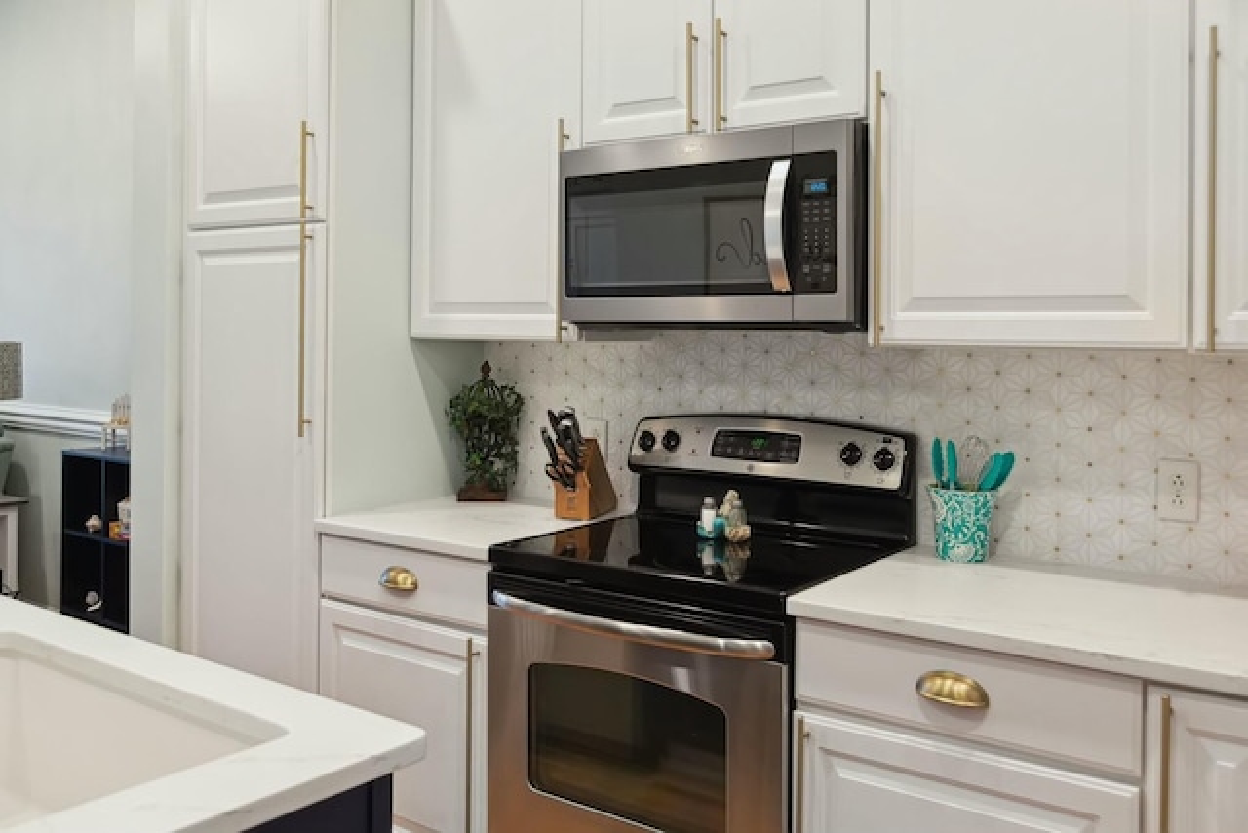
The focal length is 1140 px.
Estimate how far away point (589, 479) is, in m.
2.709
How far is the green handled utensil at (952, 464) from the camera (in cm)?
224.8
